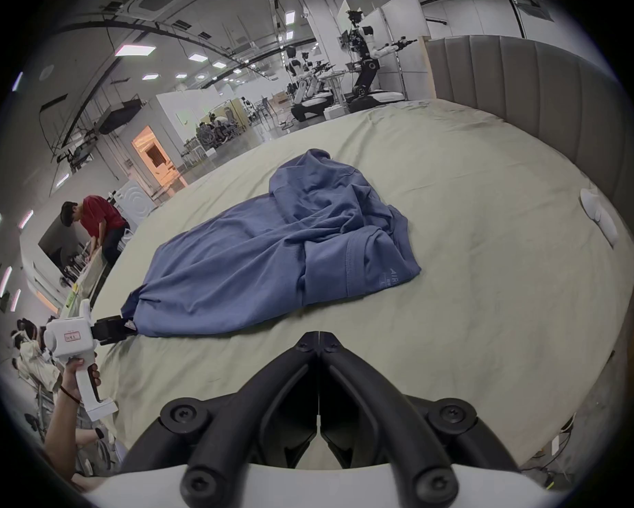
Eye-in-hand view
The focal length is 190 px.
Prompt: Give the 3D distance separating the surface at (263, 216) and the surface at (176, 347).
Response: 26.9 cm

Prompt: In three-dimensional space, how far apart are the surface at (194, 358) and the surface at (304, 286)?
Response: 18.0 cm

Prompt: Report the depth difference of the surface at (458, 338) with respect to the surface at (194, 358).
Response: -6.6 cm

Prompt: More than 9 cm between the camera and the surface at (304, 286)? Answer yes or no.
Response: yes

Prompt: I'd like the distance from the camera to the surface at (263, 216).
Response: 34.8 cm

